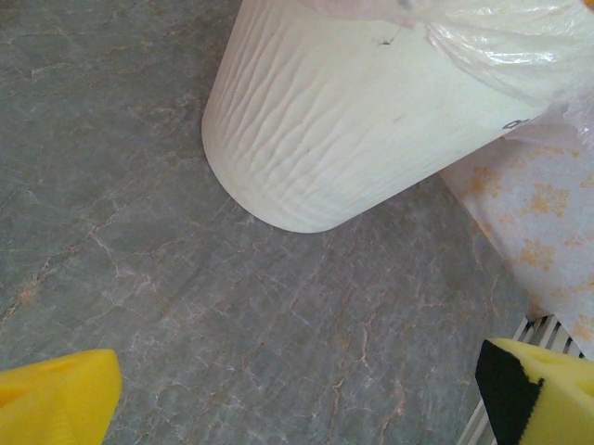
Operator: Depth estimate for point (x=512, y=42), please. Answer in a sentence.
Robot: The camera depth at point (x=512, y=42) is 174 mm.
Operator: Let me know the depth of point (x=193, y=34). Answer in a sentence.
Robot: The depth of point (x=193, y=34) is 459 mm.
Operator: For this image, determine the depth of point (x=569, y=98). Answer in a sentence.
Robot: The z-distance from the camera to point (x=569, y=98) is 215 mm.
Operator: Does the camera see point (x=476, y=37) at a greater distance than point (x=380, y=185)?
Robot: no
Operator: What is the distance between the camera and point (x=510, y=76)? Answer in a sentence.
Robot: Point (x=510, y=76) sits 191 mm from the camera.
Operator: Is point (x=110, y=97) less than 200 mm away from where the picture was taken?
Robot: no
